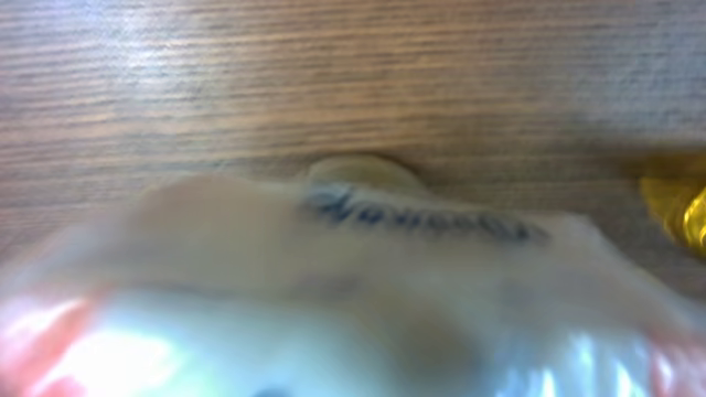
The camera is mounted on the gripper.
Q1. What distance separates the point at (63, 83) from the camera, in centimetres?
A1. Roughly 12.3 centimetres.

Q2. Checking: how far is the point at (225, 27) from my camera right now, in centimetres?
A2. Roughly 11.7 centimetres.

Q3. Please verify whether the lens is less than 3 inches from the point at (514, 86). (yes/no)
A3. No.

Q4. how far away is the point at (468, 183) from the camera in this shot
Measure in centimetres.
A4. Roughly 13.6 centimetres.

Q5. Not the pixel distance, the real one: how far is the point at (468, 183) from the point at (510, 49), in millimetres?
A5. Roughly 48 millimetres.

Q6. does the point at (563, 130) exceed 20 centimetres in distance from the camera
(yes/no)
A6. No.

